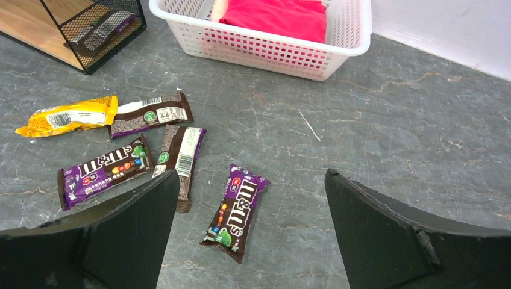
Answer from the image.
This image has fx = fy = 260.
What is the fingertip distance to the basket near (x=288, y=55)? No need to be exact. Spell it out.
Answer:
Three hundred twenty millimetres
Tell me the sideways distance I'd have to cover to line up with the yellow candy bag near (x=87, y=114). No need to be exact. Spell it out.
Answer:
Two hundred thirty-seven millimetres left
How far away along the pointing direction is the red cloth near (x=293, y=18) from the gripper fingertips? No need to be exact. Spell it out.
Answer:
Four hundred thirteen millimetres
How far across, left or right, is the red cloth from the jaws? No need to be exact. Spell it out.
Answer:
Seventy-six millimetres right
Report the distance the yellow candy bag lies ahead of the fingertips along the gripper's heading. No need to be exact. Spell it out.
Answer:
One hundred eighty-six millimetres
